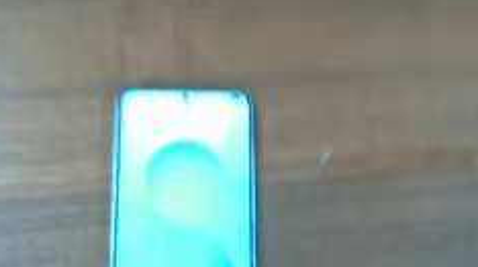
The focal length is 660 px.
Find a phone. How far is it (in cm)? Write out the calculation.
Position in the image: (184, 127)
Opposite edges: (111, 241), (256, 241)
Apparent size = 256 − 111 = 145 px
Physical size ≈ 7.2 cm
Distance = focal length × physical size / apparent size = 660 × 7.2 / 145 = 32.8 cm
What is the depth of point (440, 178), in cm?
35.9
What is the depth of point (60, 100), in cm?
34.5
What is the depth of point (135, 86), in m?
0.352
